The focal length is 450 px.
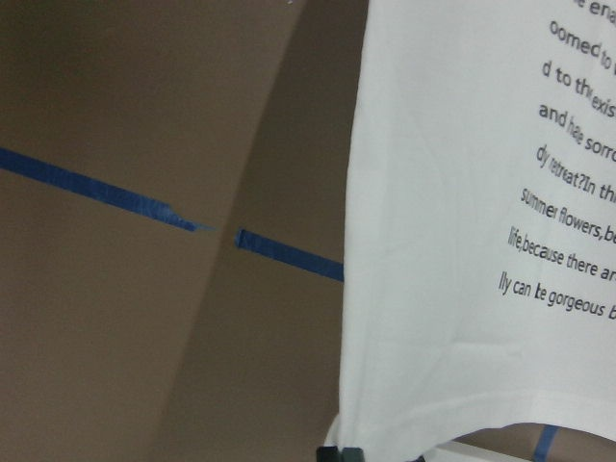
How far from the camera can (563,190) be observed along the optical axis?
0.249m

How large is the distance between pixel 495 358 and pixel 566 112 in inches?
5.57

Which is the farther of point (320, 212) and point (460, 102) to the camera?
point (320, 212)

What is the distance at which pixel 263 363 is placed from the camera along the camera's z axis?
25.7 cm

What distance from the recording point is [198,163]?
0.235m

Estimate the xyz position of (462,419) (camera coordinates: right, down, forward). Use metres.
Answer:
(0.086, 0.104, 0.250)

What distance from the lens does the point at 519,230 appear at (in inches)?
9.71

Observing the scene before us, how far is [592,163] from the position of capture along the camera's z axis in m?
0.249

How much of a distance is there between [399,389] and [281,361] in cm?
7.3

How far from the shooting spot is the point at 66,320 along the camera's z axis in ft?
0.776

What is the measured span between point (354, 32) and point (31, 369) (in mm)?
248

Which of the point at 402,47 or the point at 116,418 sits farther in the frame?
the point at 116,418

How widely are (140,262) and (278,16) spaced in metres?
0.147

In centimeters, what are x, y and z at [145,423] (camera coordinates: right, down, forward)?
(-9.2, 10.7, 25.2)

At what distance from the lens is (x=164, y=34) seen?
223 mm

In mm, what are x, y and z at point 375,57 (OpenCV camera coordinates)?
(30, -78, 199)

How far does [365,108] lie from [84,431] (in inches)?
8.99

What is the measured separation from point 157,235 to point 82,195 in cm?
4.2

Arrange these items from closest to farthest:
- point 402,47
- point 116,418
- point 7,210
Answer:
point 402,47, point 7,210, point 116,418

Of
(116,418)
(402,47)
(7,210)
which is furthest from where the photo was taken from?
(116,418)

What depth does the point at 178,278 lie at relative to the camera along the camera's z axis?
0.242 metres

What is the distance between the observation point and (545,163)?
0.243 meters
